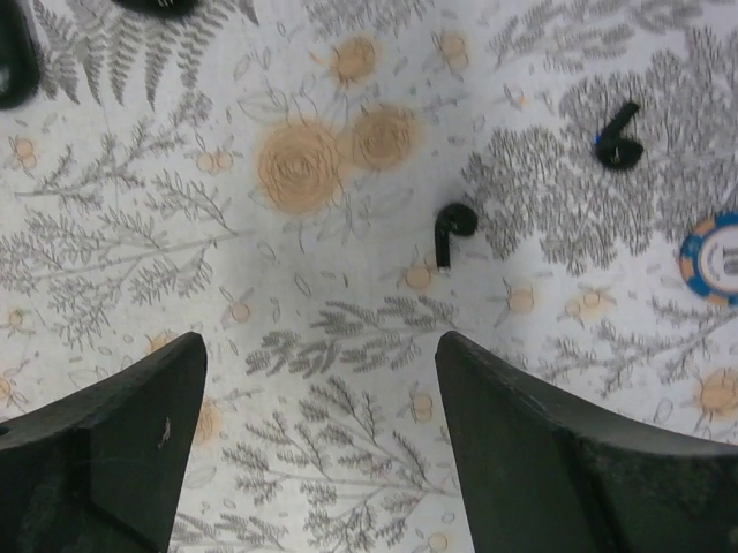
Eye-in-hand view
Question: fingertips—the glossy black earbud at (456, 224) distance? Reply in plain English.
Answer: The straight-line distance between the gripper tips and the glossy black earbud at (456, 224) is 4.2 inches.

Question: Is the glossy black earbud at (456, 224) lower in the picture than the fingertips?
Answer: No.

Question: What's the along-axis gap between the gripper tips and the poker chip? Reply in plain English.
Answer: Ignoring sideways offset, the poker chip is ahead of the fingertips along the approach axis by 2.4 inches.

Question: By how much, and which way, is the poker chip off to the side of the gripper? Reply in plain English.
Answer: The horizontal offset in the image from the tool tip to the poker chip is 6.9 inches to the right.

